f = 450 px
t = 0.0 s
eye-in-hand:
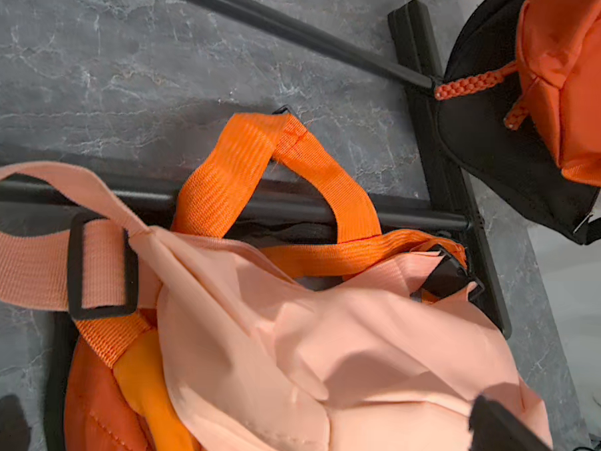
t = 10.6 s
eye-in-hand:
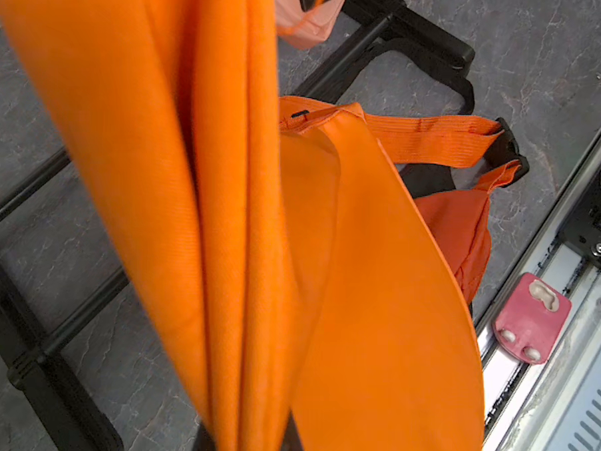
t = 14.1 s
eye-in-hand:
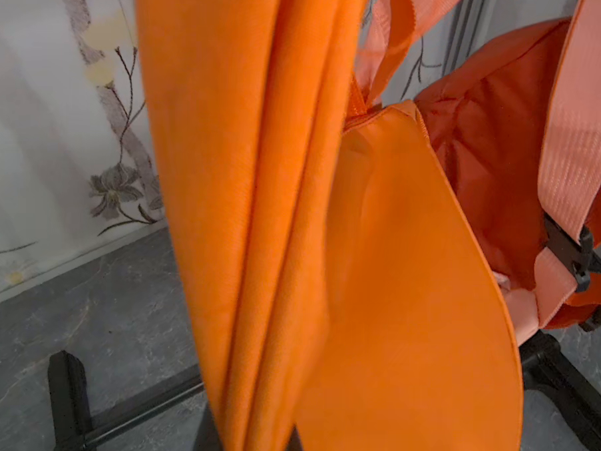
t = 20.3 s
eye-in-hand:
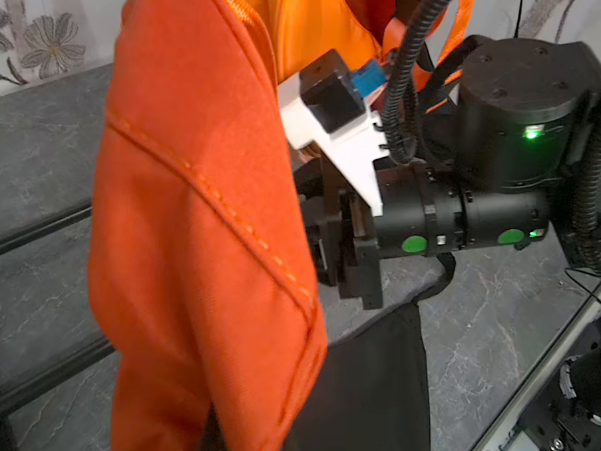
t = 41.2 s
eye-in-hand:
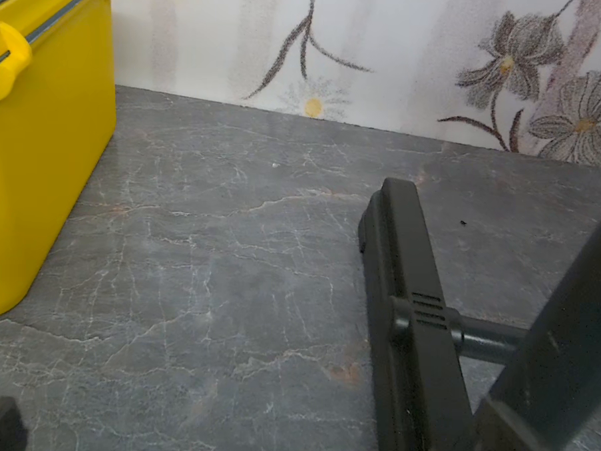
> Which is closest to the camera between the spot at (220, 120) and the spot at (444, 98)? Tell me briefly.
The spot at (220, 120), by the look of it.
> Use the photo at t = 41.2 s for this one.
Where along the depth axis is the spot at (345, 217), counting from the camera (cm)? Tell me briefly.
Roughly 33.0 centimetres.
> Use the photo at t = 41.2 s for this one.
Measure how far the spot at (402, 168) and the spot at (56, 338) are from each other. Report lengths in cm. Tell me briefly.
Straight line: 28.9 centimetres.
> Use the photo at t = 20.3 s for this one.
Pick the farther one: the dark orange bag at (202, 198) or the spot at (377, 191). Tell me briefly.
The spot at (377, 191).
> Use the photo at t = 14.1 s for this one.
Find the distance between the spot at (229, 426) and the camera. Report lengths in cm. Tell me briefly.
7.4 centimetres from the camera.
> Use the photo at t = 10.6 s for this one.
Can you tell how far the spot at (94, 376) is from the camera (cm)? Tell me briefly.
Roughly 43.5 centimetres.
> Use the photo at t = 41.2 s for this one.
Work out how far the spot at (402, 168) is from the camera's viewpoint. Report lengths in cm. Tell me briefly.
About 39.3 centimetres from the camera.
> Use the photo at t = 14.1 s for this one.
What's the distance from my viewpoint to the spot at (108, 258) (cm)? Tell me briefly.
Approximately 68.6 centimetres.
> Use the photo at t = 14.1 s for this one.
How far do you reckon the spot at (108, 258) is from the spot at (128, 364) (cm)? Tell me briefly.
~16.7 centimetres
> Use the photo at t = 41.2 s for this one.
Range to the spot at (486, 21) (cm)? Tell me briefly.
Looks like 43.9 centimetres.
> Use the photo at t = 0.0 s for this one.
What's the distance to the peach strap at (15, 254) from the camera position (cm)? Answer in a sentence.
Its depth is about 18.4 centimetres.
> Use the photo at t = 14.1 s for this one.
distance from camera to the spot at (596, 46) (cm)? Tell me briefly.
Looks like 26.8 centimetres.
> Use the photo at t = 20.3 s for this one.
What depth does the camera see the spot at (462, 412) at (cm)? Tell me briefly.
53.8 centimetres.
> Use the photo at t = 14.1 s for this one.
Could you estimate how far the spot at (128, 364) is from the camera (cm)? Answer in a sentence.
Its depth is about 60.0 centimetres.
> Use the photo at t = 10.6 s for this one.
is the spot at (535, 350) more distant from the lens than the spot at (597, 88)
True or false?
false
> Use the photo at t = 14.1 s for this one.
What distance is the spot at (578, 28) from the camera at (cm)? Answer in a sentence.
It's roughly 26.3 centimetres from the lens.
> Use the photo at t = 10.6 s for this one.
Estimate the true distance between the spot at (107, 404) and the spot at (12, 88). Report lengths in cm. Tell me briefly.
Looks like 39.2 centimetres.
